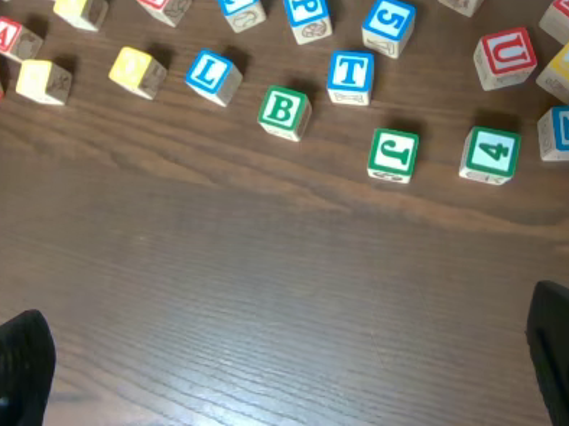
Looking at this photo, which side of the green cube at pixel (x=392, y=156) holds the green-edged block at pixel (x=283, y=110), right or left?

left

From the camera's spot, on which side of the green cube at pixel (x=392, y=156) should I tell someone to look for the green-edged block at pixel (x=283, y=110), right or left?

left

